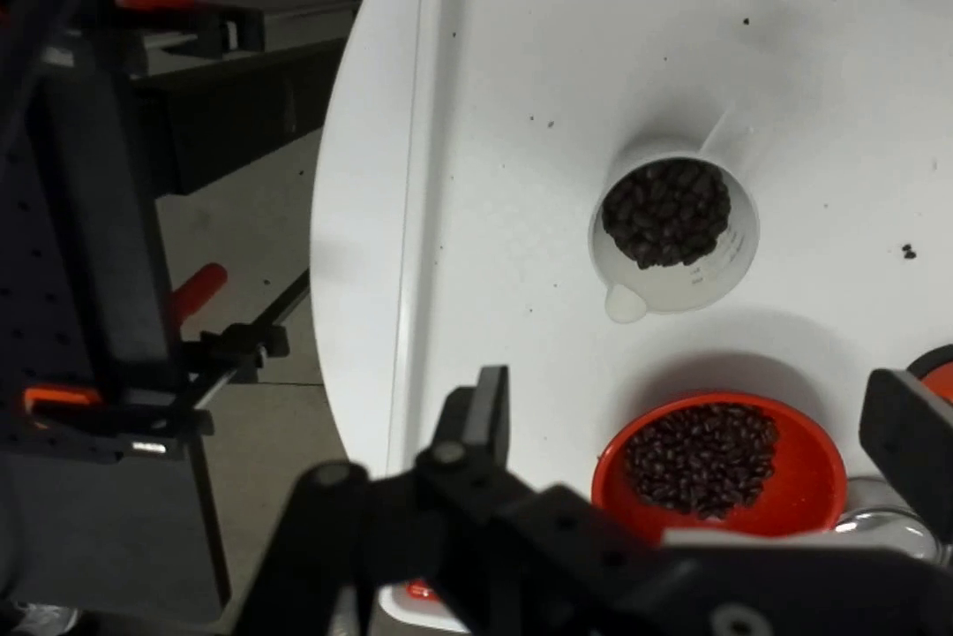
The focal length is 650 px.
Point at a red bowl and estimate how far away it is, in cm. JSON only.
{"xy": [798, 506], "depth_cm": 47.3}
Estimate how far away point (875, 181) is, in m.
0.390
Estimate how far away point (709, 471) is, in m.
0.481
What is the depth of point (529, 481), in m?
0.518
